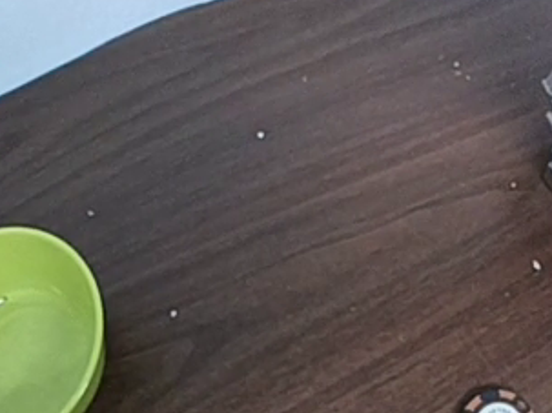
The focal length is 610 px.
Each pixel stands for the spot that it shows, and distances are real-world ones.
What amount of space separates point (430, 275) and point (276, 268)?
0.08m

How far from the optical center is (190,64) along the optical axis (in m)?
0.41

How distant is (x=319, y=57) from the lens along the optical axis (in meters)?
0.41

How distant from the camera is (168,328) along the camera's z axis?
31.1cm

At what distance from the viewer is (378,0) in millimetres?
436

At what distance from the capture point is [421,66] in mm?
400

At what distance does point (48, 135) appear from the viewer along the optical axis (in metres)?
0.38

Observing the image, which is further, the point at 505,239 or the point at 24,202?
the point at 24,202

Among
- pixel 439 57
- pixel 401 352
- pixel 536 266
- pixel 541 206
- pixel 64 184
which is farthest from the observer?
pixel 439 57

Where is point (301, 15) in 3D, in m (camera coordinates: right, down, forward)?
(0.017, -0.138, 0.429)

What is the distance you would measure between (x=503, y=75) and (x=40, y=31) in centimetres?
31.6

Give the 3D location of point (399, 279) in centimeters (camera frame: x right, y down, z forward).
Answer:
(6.6, 3.8, 31.9)

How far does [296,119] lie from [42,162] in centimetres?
16.1

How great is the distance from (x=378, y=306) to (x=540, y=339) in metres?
0.09

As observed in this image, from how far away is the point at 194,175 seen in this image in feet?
1.18

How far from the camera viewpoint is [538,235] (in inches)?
12.97

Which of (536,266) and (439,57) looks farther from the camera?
(439,57)

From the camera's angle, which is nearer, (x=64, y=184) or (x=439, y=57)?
(x=64, y=184)

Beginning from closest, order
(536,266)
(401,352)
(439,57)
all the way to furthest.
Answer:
(401,352)
(536,266)
(439,57)

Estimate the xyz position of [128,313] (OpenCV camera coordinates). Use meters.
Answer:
(-0.079, 0.055, 0.316)

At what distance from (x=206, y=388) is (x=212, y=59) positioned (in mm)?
223

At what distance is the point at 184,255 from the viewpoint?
13.07 inches

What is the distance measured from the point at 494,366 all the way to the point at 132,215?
0.708 feet
